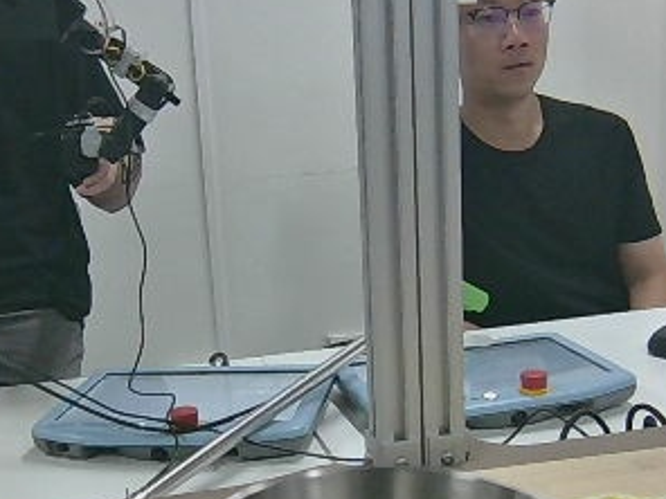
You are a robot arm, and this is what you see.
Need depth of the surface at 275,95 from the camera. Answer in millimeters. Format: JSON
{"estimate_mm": 2621}

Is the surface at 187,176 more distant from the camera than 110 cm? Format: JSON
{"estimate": true}

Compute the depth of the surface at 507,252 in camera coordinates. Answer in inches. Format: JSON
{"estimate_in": 69.5}

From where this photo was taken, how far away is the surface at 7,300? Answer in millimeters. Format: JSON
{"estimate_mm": 1562}

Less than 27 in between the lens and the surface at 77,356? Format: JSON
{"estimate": false}

